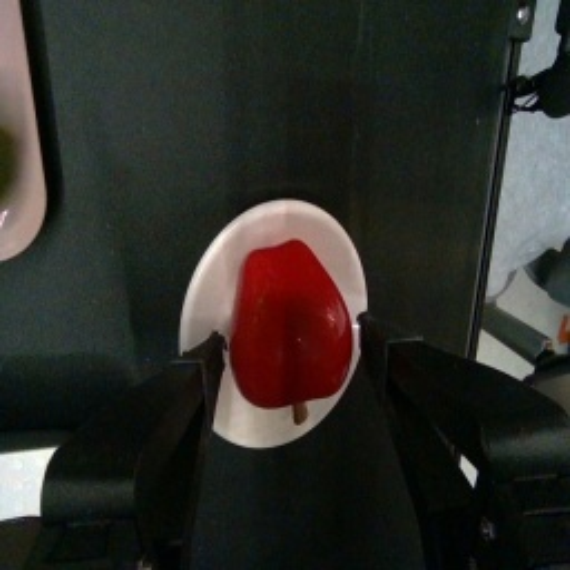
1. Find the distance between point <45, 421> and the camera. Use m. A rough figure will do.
About 0.17 meters.
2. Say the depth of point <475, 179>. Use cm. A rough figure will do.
About 24 centimeters.
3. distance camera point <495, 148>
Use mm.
About 239 millimeters.
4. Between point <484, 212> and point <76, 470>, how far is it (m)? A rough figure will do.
About 0.27 meters.
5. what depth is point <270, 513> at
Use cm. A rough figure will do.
About 24 centimeters.
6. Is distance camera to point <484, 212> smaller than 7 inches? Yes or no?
No.
